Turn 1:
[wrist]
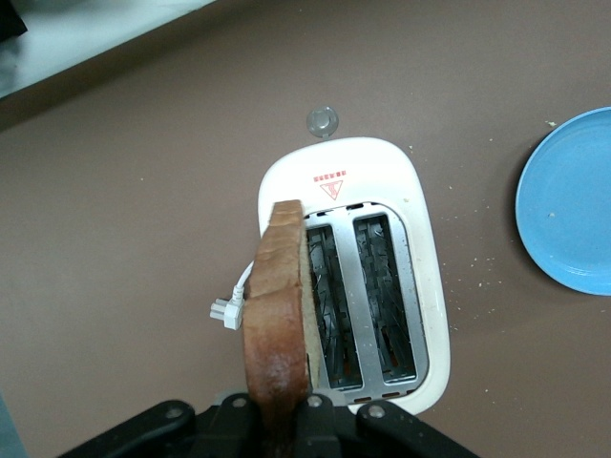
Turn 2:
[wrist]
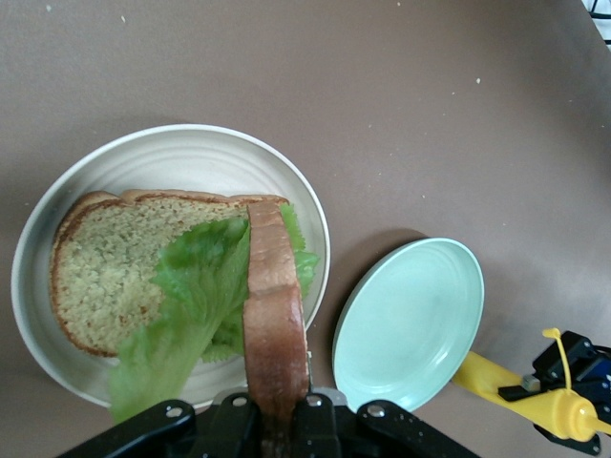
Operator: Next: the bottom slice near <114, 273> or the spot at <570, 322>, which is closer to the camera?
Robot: The bottom slice near <114, 273>.
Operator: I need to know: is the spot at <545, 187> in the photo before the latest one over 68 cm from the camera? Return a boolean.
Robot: False
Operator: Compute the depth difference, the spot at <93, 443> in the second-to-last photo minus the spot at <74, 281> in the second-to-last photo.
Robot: Roughly -36.6 cm.
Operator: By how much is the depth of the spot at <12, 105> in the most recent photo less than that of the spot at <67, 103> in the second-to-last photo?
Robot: 25.0 cm.
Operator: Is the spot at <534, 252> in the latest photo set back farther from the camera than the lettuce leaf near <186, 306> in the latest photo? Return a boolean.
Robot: True
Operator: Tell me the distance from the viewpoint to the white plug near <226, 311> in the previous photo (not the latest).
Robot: Roughly 42.2 cm.
